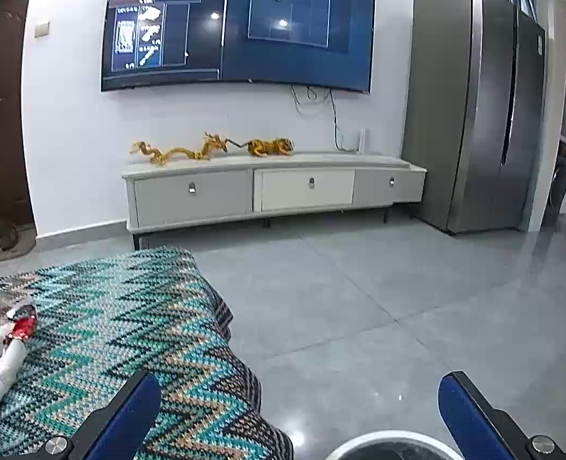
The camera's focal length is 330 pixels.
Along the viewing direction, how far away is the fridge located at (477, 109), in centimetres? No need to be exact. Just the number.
165
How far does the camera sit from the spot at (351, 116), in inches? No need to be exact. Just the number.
80
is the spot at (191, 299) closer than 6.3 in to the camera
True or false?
false
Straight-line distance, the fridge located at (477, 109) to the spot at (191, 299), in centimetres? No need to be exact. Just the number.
198
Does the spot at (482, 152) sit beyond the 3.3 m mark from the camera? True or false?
false
